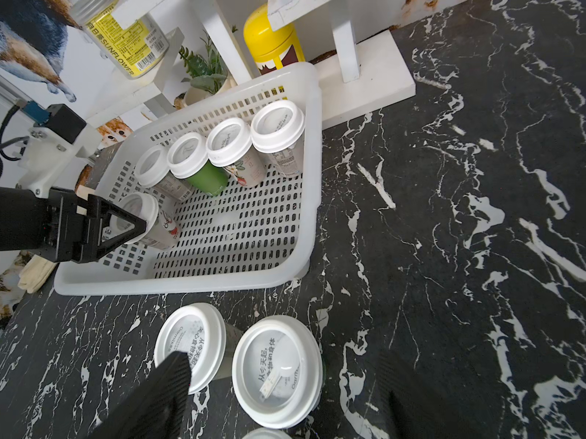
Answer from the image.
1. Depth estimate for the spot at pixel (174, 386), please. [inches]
roughly 3.2 in
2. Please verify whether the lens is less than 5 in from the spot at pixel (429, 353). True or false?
false
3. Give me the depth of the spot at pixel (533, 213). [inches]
roughly 9.2 in
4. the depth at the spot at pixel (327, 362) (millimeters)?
roughly 240 mm
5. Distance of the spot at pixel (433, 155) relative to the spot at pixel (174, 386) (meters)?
roughly 0.326 m
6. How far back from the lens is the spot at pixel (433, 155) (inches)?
roughly 11.8 in
